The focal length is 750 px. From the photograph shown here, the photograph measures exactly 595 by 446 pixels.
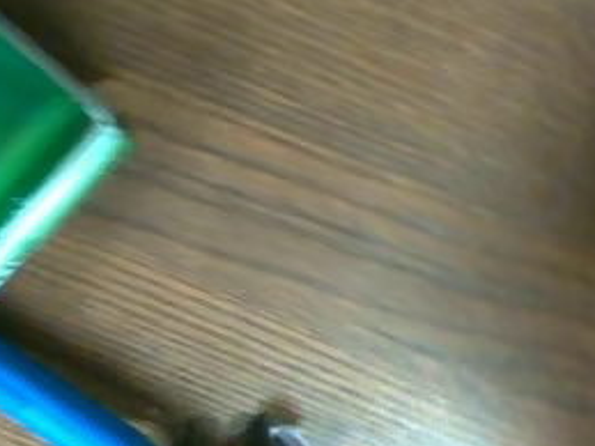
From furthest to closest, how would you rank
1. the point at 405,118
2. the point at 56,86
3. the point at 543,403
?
1. the point at 543,403
2. the point at 405,118
3. the point at 56,86

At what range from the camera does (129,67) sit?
15.2 cm

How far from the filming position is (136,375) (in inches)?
6.61

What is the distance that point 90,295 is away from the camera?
0.532ft

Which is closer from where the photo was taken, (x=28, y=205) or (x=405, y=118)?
(x=28, y=205)

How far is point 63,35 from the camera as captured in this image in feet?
0.489

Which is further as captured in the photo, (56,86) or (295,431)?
(295,431)

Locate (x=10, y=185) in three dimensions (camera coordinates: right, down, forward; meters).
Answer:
(-0.048, -0.006, 0.121)

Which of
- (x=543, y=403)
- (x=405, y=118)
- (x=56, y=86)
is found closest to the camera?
(x=56, y=86)

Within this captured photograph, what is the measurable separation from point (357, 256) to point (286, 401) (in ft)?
0.123

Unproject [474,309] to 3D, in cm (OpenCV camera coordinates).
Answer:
(4.0, 1.9, 17.5)

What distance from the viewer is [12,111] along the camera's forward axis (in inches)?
4.74

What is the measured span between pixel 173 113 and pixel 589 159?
0.301 feet

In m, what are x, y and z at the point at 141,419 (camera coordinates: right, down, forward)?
(-0.036, 0.045, 0.170)

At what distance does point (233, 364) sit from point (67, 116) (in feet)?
0.241

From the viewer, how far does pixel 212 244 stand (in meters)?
0.163

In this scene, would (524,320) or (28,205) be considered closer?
(28,205)

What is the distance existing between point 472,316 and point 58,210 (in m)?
0.097

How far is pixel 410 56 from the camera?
159 millimetres

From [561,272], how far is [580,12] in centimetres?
5.7

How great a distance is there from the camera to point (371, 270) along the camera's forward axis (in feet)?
0.555

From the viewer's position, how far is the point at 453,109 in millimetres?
163
